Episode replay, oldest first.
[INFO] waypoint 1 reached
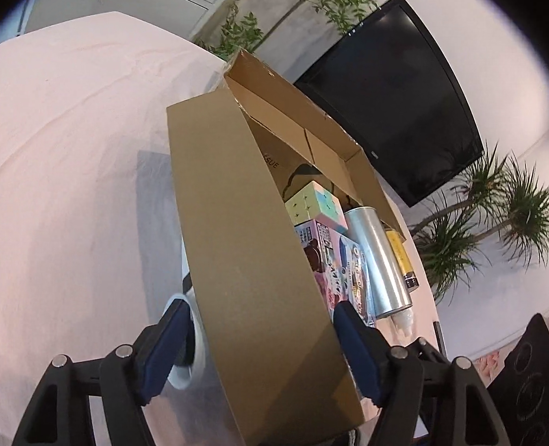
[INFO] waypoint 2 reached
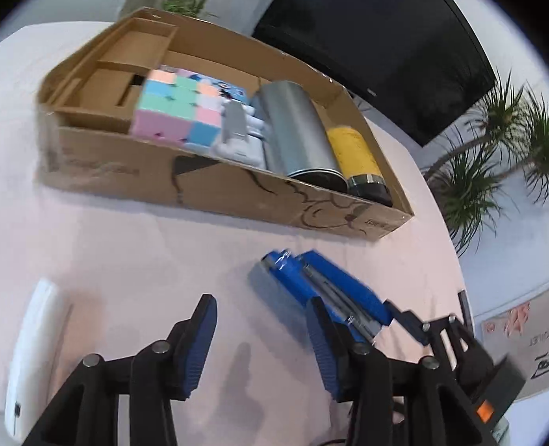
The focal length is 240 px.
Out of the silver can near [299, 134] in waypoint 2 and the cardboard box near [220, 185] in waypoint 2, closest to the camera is the cardboard box.
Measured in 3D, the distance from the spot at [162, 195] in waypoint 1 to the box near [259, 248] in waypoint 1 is 4.3 inches.
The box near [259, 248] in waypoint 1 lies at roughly 4.6 inches from the camera.
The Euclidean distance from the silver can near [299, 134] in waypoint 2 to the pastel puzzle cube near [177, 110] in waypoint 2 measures 5.0 inches.
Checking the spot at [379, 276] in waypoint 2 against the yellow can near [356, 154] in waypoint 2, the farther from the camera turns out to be the spot at [379, 276] in waypoint 2.
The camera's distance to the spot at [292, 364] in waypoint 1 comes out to 3.6 inches.
